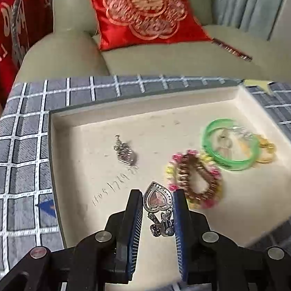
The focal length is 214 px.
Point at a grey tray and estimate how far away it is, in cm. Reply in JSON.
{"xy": [256, 107], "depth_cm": 30.3}
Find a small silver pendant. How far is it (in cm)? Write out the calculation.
Position in the image: (125, 151)
Endpoints: (115, 142), (134, 166)
Size in the image = √((134 - 115)² + (166 - 142)²) = 31 px
Real size ≈ 3.5 cm
Distance = focal length × real size / size in the image = 214 × 3.5 / 31 = 24.2 cm
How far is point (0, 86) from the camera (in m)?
0.547
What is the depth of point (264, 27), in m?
0.847
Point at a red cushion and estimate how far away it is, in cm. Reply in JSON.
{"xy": [145, 8], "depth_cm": 64.9}
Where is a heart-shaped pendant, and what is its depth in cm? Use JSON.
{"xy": [157, 199], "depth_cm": 12.7}
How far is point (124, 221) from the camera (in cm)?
8.5
